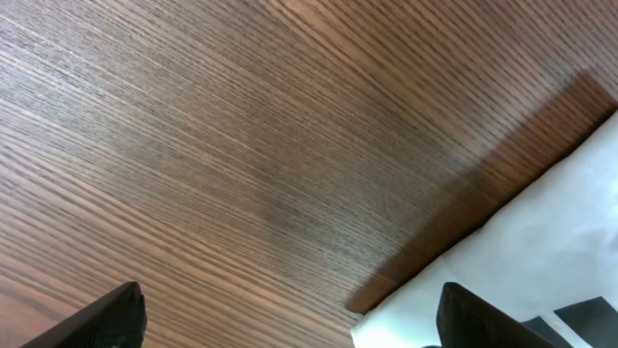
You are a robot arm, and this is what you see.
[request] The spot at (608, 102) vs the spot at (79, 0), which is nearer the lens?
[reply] the spot at (79, 0)
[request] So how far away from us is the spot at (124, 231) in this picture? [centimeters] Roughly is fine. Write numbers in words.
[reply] twenty centimetres
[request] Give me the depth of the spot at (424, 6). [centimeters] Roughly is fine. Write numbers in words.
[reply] fifteen centimetres
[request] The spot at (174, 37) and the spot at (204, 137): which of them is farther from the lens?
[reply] the spot at (204, 137)
